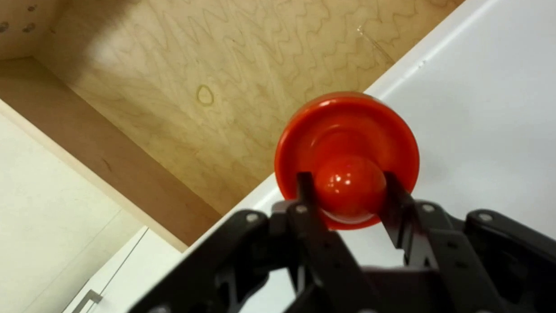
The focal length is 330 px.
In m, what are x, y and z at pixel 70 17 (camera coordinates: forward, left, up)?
(0.362, 0.223, 0.150)

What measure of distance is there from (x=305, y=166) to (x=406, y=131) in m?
0.055

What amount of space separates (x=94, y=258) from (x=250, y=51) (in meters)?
1.322

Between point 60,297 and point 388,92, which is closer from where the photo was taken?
point 388,92

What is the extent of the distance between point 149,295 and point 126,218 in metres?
1.315

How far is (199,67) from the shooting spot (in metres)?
0.376

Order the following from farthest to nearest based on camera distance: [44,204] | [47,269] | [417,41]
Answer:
[47,269], [44,204], [417,41]

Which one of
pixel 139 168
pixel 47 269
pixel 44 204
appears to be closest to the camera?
pixel 139 168

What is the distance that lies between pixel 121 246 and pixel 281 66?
1221 millimetres

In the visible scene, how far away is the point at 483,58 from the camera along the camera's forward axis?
0.202 meters

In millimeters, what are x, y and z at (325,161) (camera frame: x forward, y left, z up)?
(163, -24, -3)

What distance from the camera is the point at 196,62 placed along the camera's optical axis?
1.227ft

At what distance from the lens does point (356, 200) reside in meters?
0.147

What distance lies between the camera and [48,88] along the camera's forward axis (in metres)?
0.365

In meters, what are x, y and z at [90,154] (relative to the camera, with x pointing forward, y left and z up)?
(0.343, 0.192, 0.002)

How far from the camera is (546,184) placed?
0.227 meters

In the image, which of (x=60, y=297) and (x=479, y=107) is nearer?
(x=479, y=107)

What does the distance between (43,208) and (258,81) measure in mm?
1272

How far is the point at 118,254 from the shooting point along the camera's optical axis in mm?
1164

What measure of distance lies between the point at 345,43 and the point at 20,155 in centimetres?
128.9

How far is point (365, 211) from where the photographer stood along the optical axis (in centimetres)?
15.0

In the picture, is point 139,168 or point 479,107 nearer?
point 479,107

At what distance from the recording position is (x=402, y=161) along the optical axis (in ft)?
0.565
